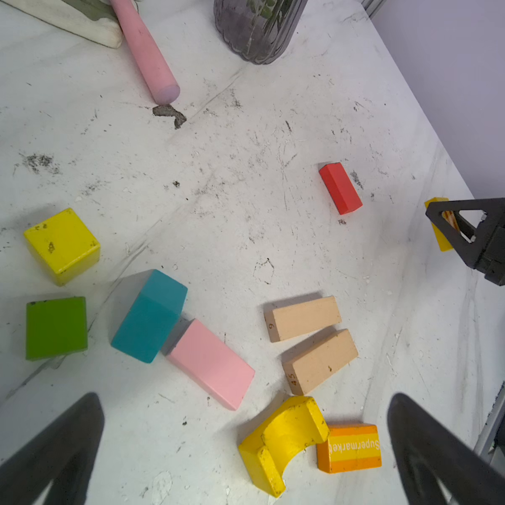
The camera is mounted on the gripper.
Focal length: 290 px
Assuming identical actual sizes, which would cover more pixels: the red block near (x=332, y=172) or the teal block near (x=155, y=311)?
The teal block

Would the teal block near (x=155, y=311) get closer to the centre if the camera's view shifted left?
Yes

Suppose a toss meant for the green block near (x=54, y=318) hit the teal block near (x=155, y=311) instead. Did it go wide to the left or right of the target, as seen by the camera?
Right

Taking horizontal pixel position as a number rising toward the right, does the red block near (x=332, y=172) score higher than the cube near (x=63, y=244)?
Yes

If this photo were rotated a quarter turn clockwise, which part would the green block near (x=54, y=318) end up in, top or bottom?
Top

If the red block near (x=332, y=172) were moved to the opposite side of the gripper, would it then be to the right of the gripper from the camera's view?
No

